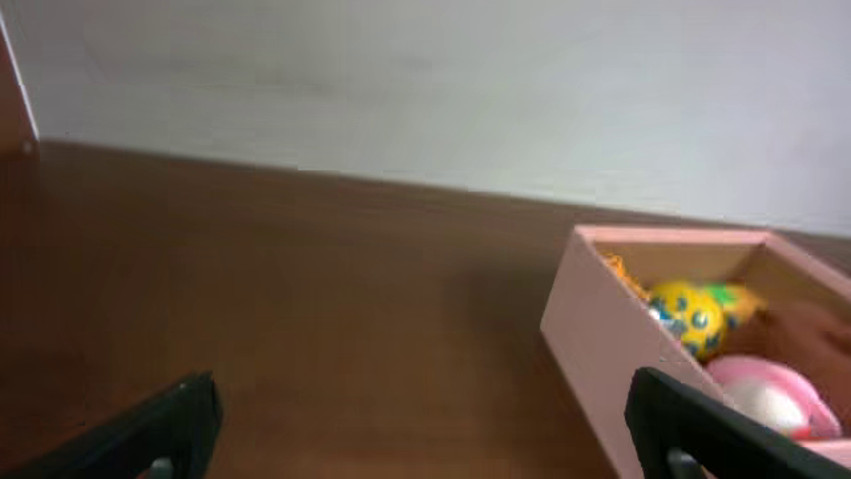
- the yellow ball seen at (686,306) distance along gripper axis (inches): 8
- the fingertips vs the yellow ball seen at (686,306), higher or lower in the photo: lower
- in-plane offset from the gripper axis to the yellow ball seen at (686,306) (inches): right 8; down 5
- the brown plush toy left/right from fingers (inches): right 10
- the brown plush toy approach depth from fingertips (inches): 6
